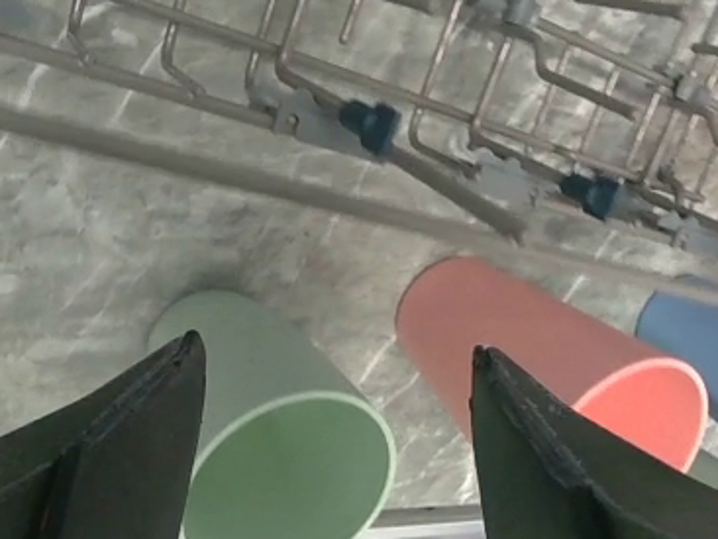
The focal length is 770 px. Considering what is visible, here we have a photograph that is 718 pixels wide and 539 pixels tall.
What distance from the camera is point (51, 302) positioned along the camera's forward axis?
0.989 ft

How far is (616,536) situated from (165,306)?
0.280m

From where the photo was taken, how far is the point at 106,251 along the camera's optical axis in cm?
30.3

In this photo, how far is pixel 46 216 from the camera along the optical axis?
0.943 ft

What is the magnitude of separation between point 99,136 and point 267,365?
0.108 meters

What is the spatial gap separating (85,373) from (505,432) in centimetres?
24.8

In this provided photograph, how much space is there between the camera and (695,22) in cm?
38.8

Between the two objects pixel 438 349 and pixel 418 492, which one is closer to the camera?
pixel 438 349

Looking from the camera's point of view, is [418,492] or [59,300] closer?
[59,300]

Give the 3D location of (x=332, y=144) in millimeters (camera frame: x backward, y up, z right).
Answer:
(-230, 38, -8)

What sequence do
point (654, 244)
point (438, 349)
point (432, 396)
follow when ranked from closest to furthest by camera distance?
point (438, 349), point (432, 396), point (654, 244)

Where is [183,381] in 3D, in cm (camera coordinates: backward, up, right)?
(-13.2, -1.9, -3.0)

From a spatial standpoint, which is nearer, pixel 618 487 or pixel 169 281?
pixel 618 487

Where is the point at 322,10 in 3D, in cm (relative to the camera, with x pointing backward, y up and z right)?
(-30.0, 10.1, -1.4)

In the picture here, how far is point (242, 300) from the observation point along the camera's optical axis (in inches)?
12.67

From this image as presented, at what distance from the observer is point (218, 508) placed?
0.913ft

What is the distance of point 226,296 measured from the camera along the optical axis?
1.062 feet

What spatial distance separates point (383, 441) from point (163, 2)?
174 mm

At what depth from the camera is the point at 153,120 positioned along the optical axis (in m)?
0.290

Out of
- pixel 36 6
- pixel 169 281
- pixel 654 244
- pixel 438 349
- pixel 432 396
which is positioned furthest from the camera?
pixel 654 244

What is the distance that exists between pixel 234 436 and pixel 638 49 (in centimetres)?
26.8

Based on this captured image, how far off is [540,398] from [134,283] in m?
0.233

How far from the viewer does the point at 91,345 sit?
1.038 ft
